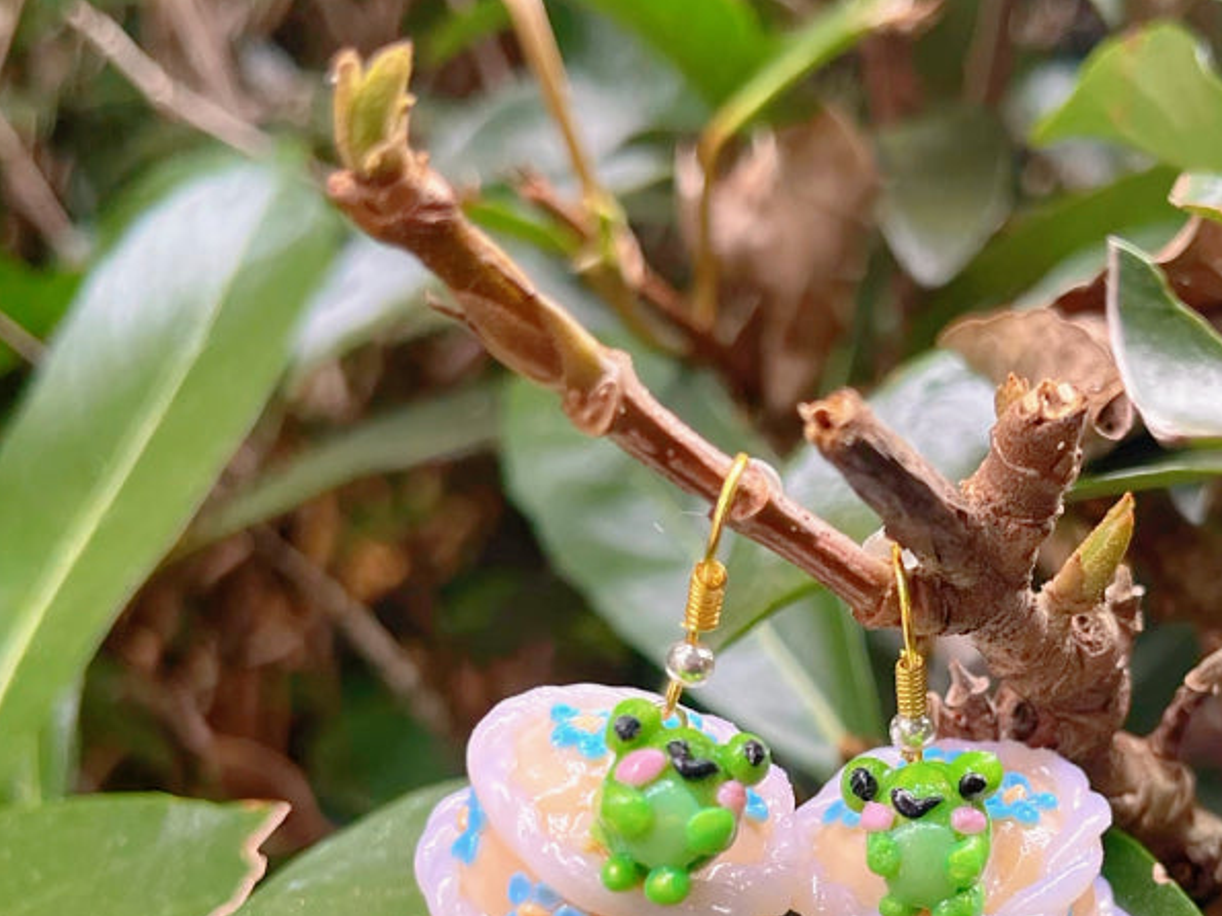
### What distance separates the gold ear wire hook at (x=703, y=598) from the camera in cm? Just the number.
13.1

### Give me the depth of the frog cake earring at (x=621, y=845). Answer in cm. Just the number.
12.5

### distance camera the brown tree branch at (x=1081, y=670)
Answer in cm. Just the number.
12.5

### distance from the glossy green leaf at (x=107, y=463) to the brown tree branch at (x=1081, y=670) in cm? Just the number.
11.1

